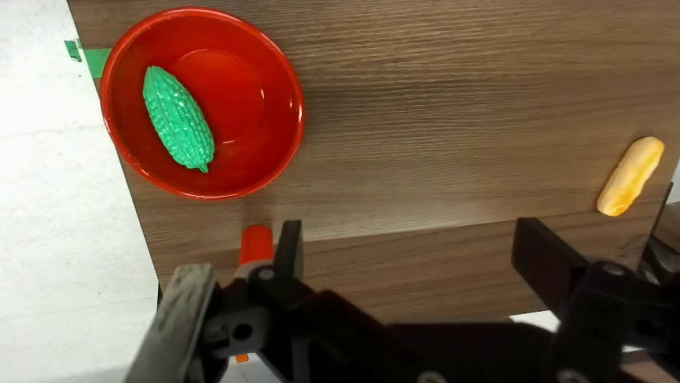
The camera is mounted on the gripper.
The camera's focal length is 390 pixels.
Q: Quick one: how much further out is the bowl at (234, 96) than the spot at (653, 338) in inches?
A: about 9.6 inches
Q: Quick one: how much further out is the spot at (133, 283) than the spot at (649, 63) in inches?
A: about 32.0 inches
Q: Quick one: how much further out is the spot at (475, 57) than the spot at (196, 26) in inches?
A: about 2.9 inches
